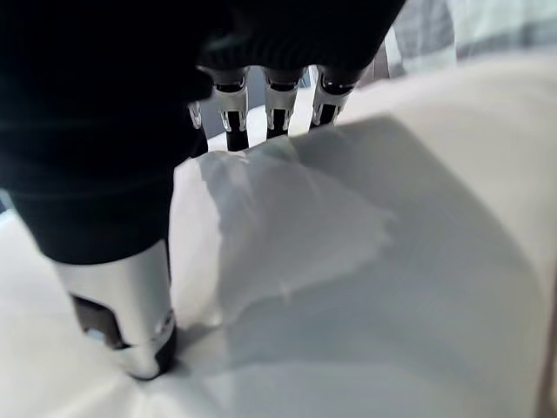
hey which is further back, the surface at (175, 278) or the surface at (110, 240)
The surface at (175, 278) is the more distant one.
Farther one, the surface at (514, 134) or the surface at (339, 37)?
The surface at (514, 134) is further away.
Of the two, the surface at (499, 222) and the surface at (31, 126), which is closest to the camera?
It's the surface at (31, 126).
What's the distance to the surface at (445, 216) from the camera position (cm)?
Maybe 12.2 centimeters.
